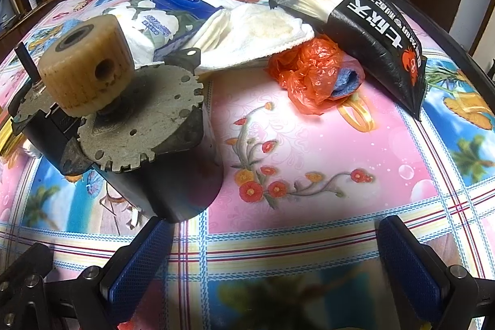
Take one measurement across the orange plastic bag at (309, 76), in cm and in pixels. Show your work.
Real size: about 4.4 cm
Edge pixels: (287, 95), (342, 50)
Apparent size = sqrt((342 - 287)^2 + (95 - 50)^2) = 71 px
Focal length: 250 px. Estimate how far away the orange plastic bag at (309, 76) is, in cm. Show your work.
Depth = focal length * real size / apparent size = 250 * 4.4 / 71 = 15.5 cm
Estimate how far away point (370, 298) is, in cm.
9.1
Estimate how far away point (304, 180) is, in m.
0.13
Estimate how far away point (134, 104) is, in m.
0.09
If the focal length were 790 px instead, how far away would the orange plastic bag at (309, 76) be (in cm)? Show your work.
Depth = focal length * real size / apparent size = 790 * 4.4 / 71 = 49.0 cm
